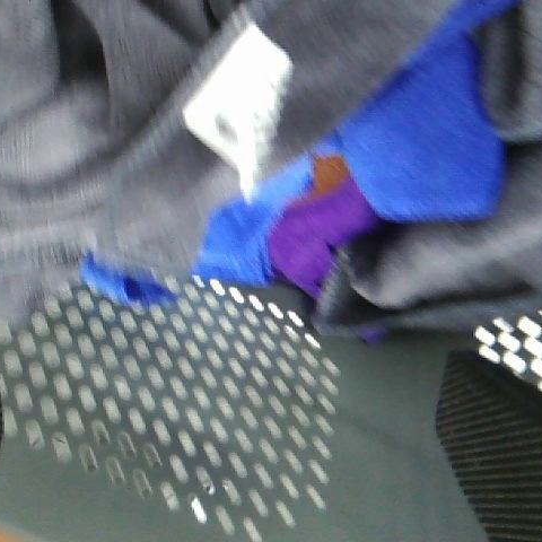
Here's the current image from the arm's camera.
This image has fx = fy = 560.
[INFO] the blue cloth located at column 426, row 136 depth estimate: 6.8 in
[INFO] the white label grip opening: 1.0 in
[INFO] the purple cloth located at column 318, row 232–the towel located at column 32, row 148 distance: 5.2 in
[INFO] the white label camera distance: 4.5 in
